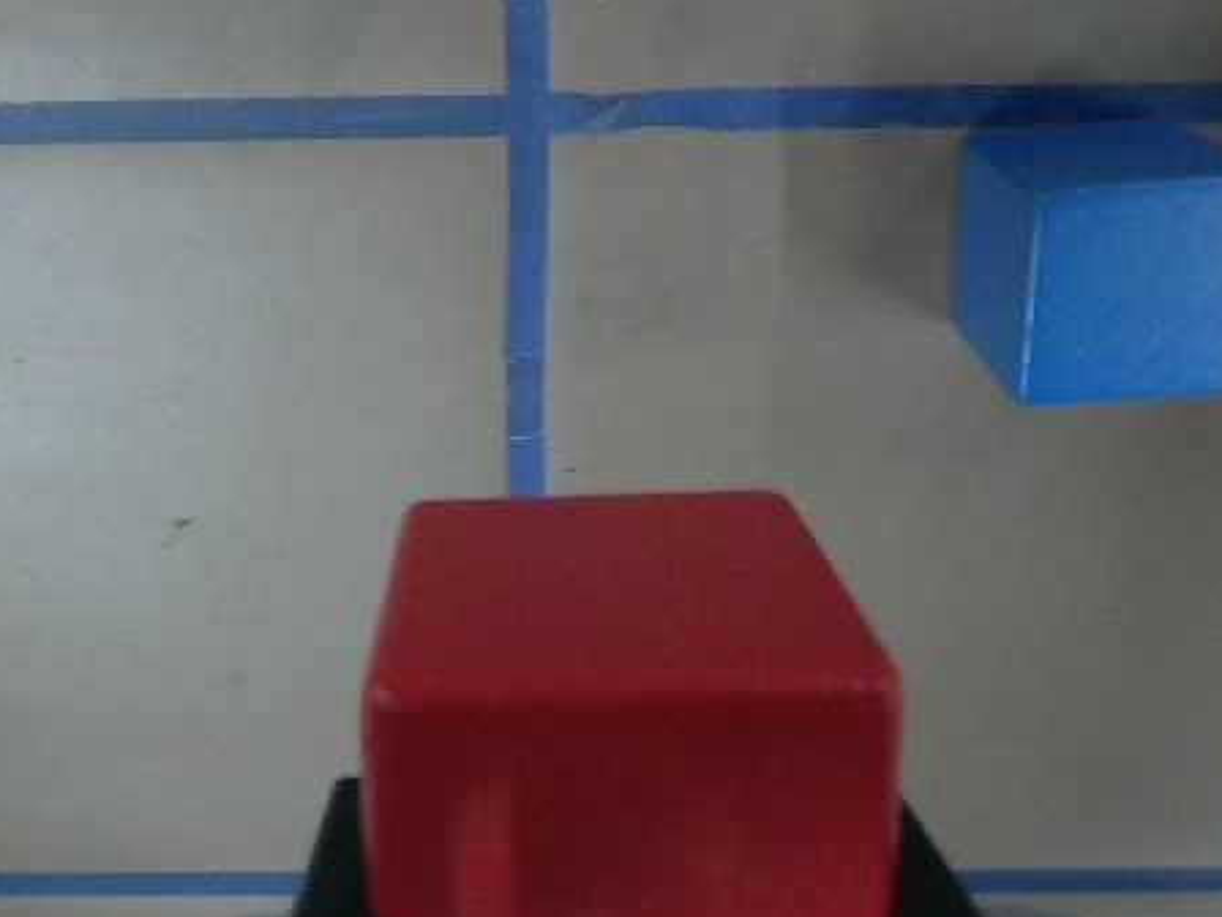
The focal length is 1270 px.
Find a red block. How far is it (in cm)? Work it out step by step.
Pixel: (634, 697)
Edge pixels: (366, 766), (896, 766)
Apparent size = 896 − 366 = 530 px
Real size ≈ 5.0 cm
Distance = focal length × real size / apparent size = 1270 × 5.0 / 530 = 12.0 cm
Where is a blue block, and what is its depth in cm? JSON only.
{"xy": [1114, 236], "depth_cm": 25.6}
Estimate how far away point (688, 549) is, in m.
0.144
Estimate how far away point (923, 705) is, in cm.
36.8
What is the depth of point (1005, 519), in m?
0.341
